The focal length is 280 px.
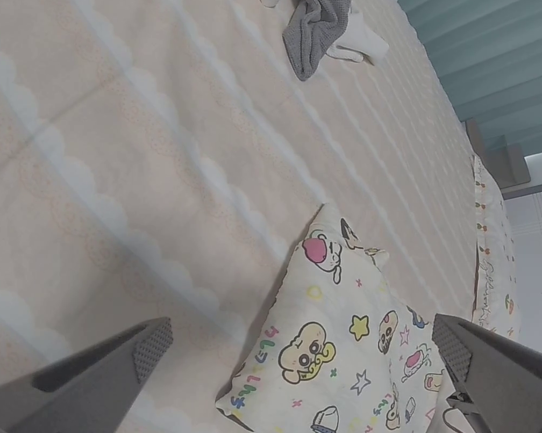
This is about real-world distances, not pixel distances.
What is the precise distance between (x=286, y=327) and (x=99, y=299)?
0.12 meters

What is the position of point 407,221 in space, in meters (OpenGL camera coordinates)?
(0.223, -0.012, -0.426)

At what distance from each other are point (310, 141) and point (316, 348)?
204mm

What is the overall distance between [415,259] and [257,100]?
1.172ft

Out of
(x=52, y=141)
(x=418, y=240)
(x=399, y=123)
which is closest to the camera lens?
(x=52, y=141)

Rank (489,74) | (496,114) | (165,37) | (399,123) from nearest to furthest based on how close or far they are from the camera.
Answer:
(165,37) < (399,123) < (489,74) < (496,114)

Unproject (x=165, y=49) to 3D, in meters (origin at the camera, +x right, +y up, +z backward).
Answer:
(-0.087, 0.130, -0.193)

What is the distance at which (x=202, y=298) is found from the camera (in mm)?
188

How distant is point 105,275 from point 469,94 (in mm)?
1721

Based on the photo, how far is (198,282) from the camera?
0.19 m

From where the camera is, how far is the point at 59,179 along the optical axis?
0.456 ft

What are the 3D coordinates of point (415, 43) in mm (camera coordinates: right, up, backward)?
(523, 627, -815)

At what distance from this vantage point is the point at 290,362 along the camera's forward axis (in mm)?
176

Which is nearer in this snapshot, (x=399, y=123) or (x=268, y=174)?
(x=268, y=174)

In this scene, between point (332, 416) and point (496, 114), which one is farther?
point (496, 114)

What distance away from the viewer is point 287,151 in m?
0.27

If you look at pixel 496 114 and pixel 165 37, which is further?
pixel 496 114

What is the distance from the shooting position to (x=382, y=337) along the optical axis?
0.24 m

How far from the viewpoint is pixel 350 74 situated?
385 mm

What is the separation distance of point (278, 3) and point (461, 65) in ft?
4.39

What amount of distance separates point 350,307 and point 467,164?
102.5 cm

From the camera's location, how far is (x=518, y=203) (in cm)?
110.7

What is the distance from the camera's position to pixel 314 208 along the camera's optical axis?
0.906 ft
